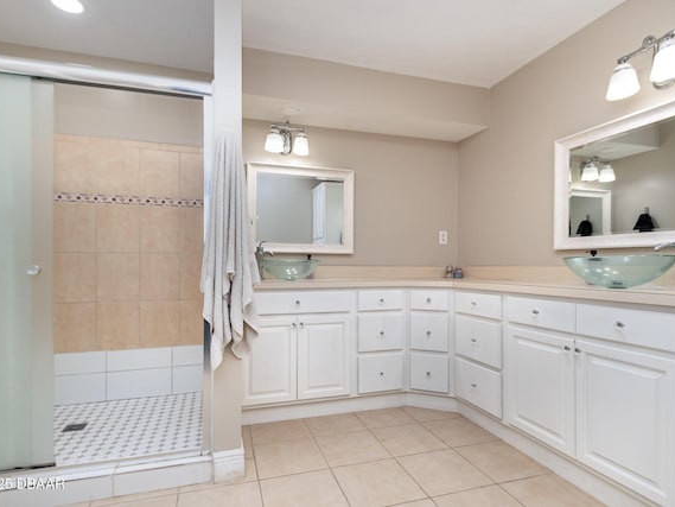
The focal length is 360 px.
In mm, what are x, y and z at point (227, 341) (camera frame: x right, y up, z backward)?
(-493, -394, -1649)

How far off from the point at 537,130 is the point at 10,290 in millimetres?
2976

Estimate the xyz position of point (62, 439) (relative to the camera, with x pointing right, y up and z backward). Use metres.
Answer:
(-1.43, -0.97, -1.94)

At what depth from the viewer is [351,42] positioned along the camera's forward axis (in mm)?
2291

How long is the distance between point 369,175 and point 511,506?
2.27 meters

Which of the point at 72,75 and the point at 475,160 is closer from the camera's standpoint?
the point at 72,75

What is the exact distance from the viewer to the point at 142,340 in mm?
2655

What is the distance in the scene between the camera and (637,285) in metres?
1.54

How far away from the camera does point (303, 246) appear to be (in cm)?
275

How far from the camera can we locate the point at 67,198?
2529 mm

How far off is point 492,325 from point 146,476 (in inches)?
73.9

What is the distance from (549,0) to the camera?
1870mm

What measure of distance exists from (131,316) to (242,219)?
155 cm

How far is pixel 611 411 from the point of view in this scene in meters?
1.42

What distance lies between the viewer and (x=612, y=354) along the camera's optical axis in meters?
1.43

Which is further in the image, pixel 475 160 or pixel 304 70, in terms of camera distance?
pixel 475 160

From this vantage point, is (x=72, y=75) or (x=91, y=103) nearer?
(x=72, y=75)

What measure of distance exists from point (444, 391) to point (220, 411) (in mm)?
1477

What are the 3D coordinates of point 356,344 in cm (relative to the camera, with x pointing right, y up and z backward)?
(13, -61, -243)

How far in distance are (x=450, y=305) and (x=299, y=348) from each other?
1038 millimetres

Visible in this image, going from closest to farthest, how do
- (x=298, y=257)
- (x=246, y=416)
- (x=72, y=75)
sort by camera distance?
(x=72, y=75), (x=246, y=416), (x=298, y=257)

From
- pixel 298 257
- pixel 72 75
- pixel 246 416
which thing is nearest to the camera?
pixel 72 75

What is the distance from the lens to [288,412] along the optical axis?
2.37 m
